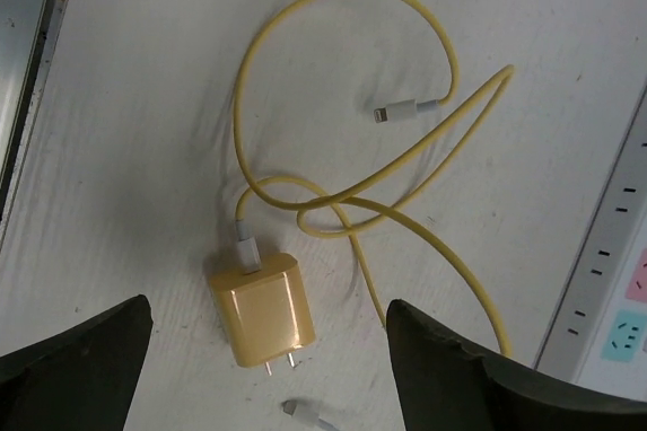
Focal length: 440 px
(1) If I stand where the camera is, which way do I move my hand to go from the yellow plug to the white power strip, left or right?
Solution: right
(2) So that the arms' paths don't cross, which object should the right-hand arm in the image handle, the yellow plug or the white power strip?
Solution: the white power strip
